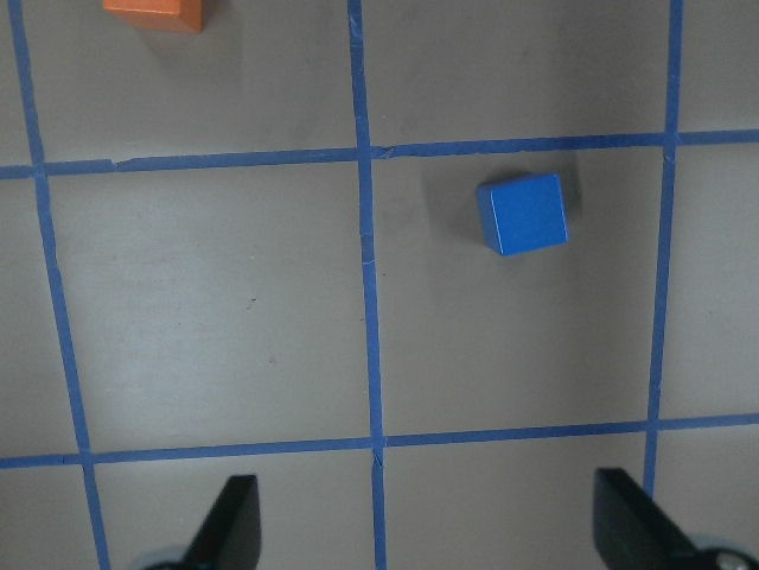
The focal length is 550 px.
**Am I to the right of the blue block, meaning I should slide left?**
No

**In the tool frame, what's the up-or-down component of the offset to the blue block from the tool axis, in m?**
0.086 metres up

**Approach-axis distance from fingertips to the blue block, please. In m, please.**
~0.235 metres

